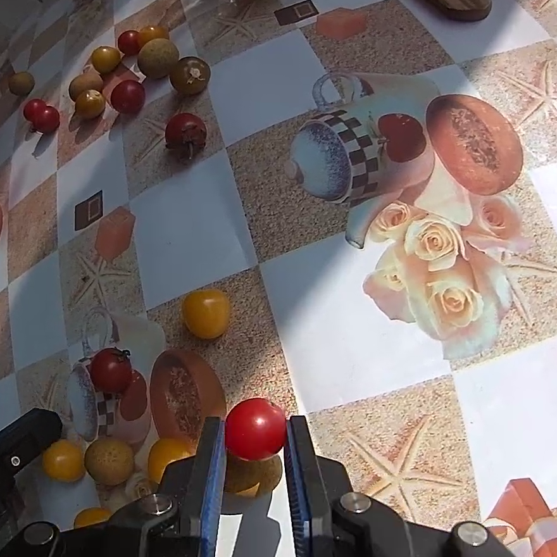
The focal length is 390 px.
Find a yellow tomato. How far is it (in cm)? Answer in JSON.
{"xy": [204, 309], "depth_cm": 15.7}
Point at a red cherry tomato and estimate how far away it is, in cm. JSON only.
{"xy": [256, 423], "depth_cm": 10.8}
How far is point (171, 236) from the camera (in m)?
0.19
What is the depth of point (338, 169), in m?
0.16
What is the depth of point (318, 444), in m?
0.15
